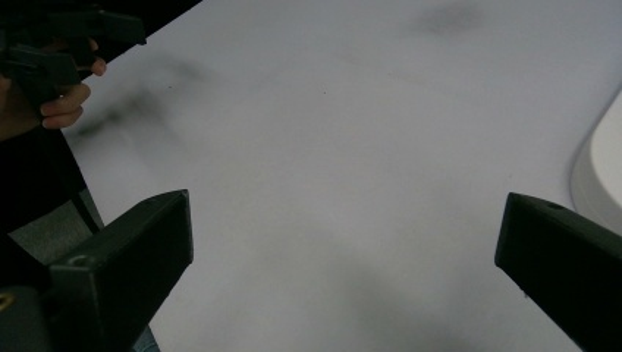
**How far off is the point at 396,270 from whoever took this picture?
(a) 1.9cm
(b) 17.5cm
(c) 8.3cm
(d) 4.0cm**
b

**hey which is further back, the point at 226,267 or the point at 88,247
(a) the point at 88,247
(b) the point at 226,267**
b

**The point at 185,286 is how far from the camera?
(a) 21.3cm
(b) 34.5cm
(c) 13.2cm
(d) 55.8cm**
a

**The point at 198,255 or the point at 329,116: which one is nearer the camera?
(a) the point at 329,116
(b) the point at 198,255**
b

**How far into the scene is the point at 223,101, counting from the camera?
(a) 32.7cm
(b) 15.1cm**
a

